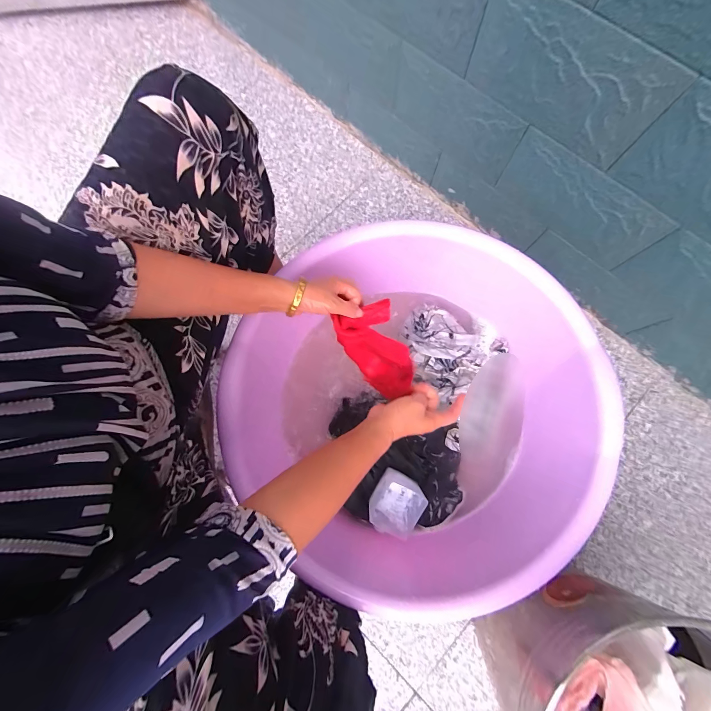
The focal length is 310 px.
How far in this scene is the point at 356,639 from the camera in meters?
0.347

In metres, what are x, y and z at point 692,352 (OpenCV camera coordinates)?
(0.625, -0.005, 0.569)

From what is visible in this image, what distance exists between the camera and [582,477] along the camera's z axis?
43.4 cm

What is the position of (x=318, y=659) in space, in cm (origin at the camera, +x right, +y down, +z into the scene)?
(-3.8, 31.1, 31.4)

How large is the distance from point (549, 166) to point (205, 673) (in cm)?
77.8

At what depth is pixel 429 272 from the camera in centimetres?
58.6

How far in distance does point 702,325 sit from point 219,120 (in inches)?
31.06

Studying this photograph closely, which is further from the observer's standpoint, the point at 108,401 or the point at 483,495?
the point at 483,495

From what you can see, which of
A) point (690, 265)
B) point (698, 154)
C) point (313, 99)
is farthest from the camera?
point (313, 99)

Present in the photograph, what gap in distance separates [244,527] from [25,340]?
217mm

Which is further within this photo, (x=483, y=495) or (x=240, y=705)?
(x=483, y=495)

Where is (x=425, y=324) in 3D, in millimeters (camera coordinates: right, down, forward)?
(142, -63, 621)

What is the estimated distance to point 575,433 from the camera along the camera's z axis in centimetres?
46.9

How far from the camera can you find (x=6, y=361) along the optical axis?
190mm

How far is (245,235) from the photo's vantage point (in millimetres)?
415

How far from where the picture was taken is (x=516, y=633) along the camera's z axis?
17.73 inches

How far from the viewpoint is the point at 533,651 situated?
0.423 meters

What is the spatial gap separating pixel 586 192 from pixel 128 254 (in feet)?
2.175

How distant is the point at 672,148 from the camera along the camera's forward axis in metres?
0.396

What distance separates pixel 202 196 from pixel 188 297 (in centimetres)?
11.2

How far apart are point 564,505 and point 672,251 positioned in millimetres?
429

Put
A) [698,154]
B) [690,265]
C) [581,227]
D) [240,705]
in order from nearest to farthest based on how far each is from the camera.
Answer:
[240,705] < [698,154] < [690,265] < [581,227]

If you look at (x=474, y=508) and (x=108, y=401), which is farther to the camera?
(x=474, y=508)
